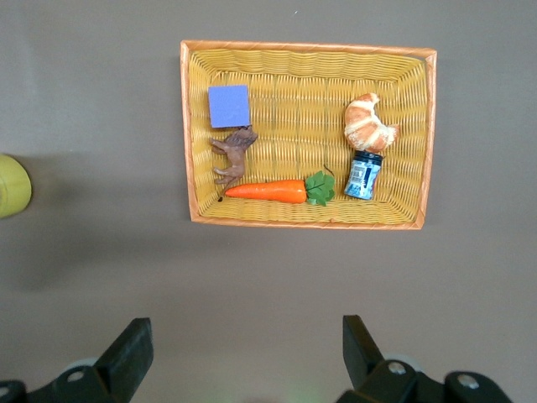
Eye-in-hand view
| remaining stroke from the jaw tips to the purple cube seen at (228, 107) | 357 mm |
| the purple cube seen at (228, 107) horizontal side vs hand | left |
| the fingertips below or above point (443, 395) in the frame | above |
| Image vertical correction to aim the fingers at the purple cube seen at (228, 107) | up |
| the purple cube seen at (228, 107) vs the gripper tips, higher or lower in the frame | higher |
